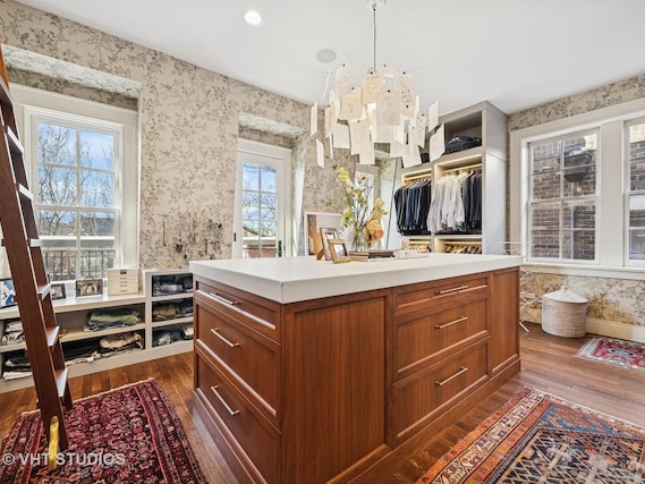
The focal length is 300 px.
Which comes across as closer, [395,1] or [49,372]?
[49,372]

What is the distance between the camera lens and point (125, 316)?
2.62 meters

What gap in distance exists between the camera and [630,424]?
164 centimetres

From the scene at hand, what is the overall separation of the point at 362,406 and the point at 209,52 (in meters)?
3.16

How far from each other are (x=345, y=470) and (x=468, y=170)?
3912mm

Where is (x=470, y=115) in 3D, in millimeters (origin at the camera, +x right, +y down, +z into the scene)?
(1926, -1641, 3868)

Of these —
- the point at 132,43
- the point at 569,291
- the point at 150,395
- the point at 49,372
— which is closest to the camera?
the point at 49,372

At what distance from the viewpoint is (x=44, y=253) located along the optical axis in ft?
9.01

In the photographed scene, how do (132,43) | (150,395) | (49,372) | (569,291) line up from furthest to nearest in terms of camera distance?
(569,291) → (132,43) → (150,395) → (49,372)

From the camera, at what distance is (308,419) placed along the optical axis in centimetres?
108

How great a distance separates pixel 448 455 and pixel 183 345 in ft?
7.76

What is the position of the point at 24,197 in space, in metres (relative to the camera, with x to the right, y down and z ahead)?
(-1.45, -0.22, 1.49)

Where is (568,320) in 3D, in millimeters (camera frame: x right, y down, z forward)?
(2598, 826, 3136)

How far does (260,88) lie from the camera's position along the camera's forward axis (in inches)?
137

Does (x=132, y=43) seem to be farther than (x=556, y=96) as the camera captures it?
No

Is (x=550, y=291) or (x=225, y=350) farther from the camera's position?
(x=550, y=291)

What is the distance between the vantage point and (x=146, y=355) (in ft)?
8.65

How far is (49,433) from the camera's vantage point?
1274mm

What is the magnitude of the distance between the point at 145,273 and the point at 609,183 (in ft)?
15.8

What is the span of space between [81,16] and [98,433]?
297 cm

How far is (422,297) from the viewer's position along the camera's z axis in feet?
4.81

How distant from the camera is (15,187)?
3.92ft

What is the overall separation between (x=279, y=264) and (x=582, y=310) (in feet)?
11.2
